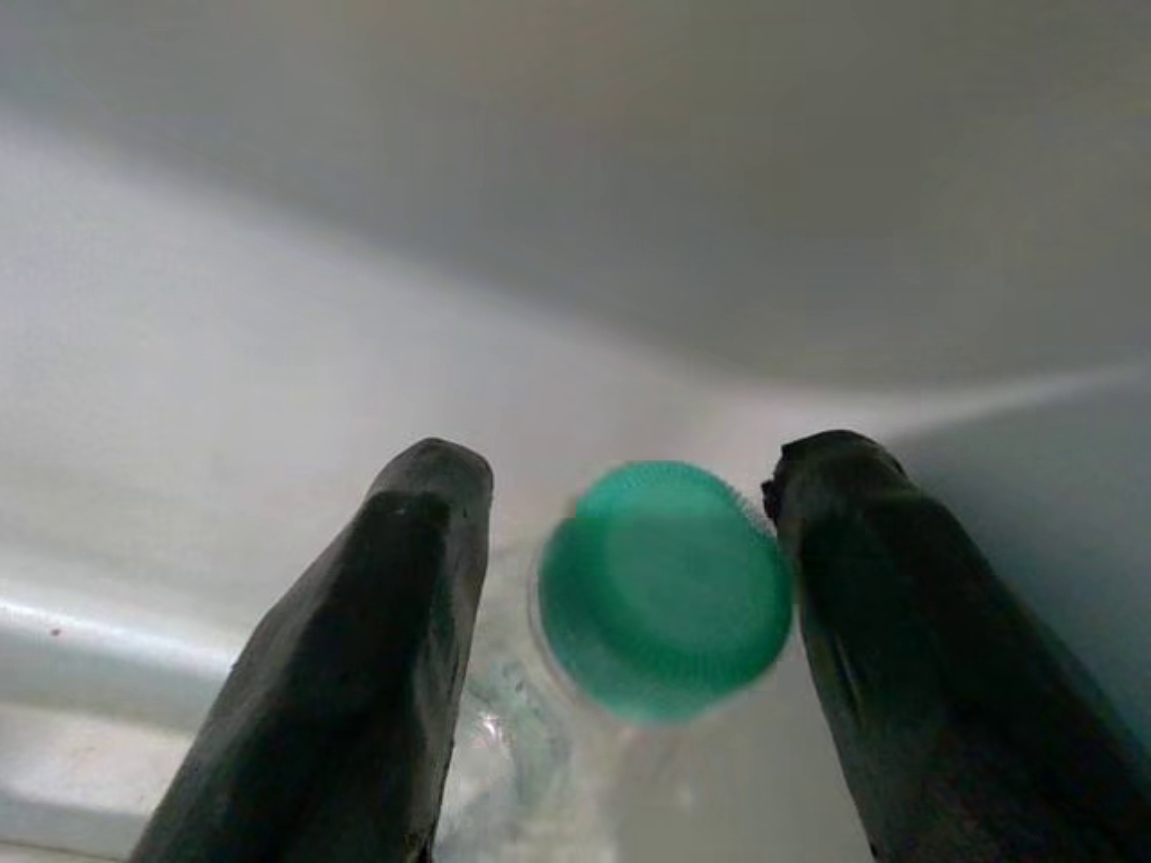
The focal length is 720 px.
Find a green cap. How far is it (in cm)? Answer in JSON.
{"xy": [666, 585], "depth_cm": 8.5}
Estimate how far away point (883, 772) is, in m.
0.071
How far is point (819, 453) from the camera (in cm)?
9.3
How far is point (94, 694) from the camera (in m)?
0.206
